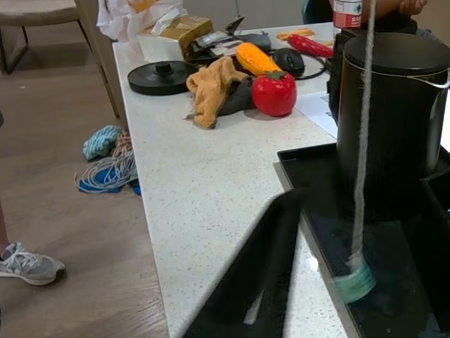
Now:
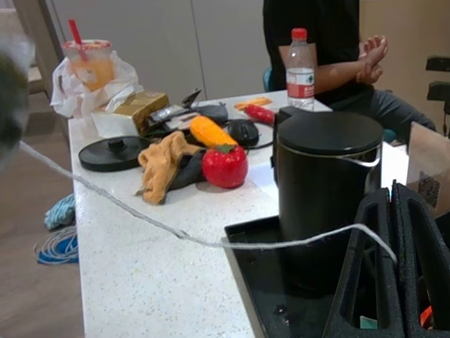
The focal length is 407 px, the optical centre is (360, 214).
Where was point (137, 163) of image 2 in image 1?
[185, 88]
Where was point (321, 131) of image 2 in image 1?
[390, 50]
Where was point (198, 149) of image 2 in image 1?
[245, 76]
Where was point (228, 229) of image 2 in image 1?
[281, 154]
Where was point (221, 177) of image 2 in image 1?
[270, 104]
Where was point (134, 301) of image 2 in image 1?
[193, 217]
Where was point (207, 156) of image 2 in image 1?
[258, 82]
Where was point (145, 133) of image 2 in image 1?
[190, 59]
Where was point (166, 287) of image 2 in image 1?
[223, 206]
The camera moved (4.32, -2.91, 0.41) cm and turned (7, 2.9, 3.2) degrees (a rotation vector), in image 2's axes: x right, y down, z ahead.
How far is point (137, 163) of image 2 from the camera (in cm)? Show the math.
Same point in image 1: (185, 88)
Lens distortion: small
With the camera's turn undone = (185, 88) rotated by (-7, -2.9, -3.2) degrees = (160, 149)
Shift in x = 160 − 137 = 23 px
Pixels from centre = 160 − 360 = -200 px
Depth = (focal length × move right − pixels from centre × move ahead) ÷ shift = (407 × 4.32 − (-200) × 0.41) ÷ 23 = (1758.24 − (-82)) ÷ 23 = 1840.24 ÷ 23 = 80.0 cm
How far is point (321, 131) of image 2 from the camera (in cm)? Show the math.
Same point in image 1: (390, 50)
Lens distortion: small
With the camera's turn undone = (390, 50) rotated by (-7, -2.9, -3.2) degrees = (361, 105)
Shift in x = 361 − 321 = 40 px
Pixels from centre = 361 − 360 = 1 px
Depth = (focal length × move right − pixels from centre × move ahead) ÷ shift = (407 × 4.32 − 1 × 0.41) ÷ 40 = (1758.24 − 0.41) ÷ 40 = 1757.83 ÷ 40 = 43.9 cm
